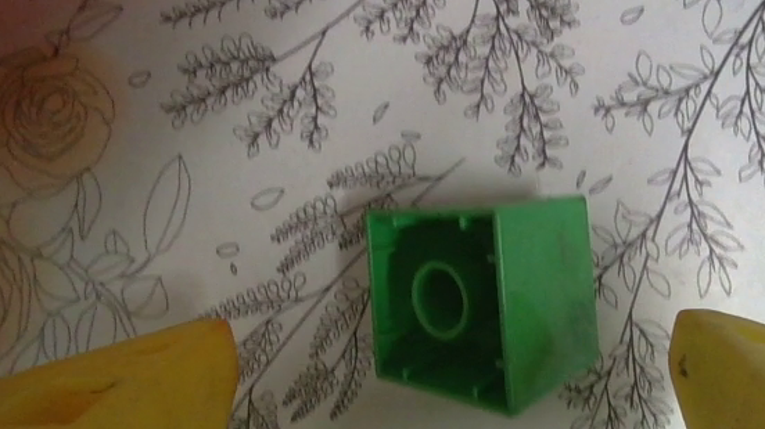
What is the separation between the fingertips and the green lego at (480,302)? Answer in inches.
0.4 inches
